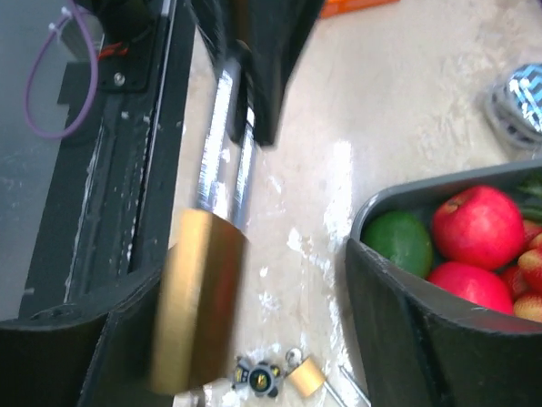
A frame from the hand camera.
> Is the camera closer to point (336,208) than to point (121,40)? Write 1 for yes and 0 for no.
1
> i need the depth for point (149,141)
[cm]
Somewhere near 44.3 cm.
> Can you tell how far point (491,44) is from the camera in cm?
Its depth is about 45.6 cm.
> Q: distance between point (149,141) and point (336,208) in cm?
Around 24.2 cm, point to point.
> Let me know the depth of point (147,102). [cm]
Looks like 45.6 cm.
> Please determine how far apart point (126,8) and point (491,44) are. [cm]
Somewhere around 46.1 cm.
